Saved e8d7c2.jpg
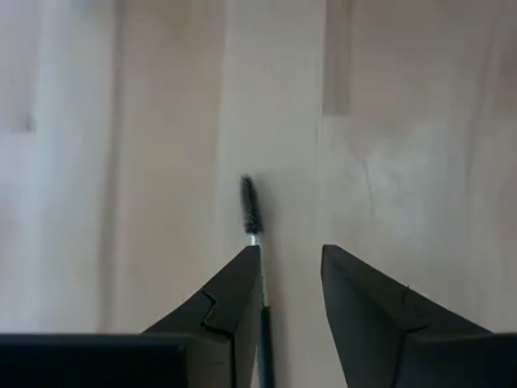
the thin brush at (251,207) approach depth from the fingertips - 4 cm
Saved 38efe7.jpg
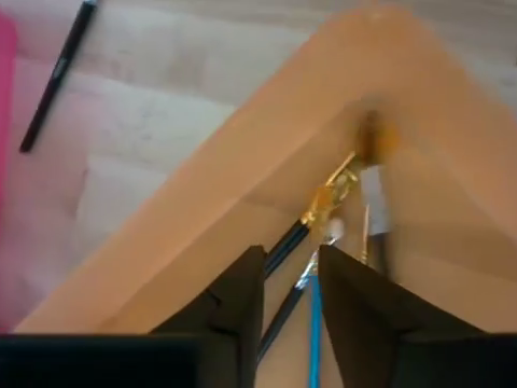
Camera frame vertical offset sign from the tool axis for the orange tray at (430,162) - Up
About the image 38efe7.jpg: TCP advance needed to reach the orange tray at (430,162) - 6 cm
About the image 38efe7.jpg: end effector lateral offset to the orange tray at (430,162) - 7 cm right
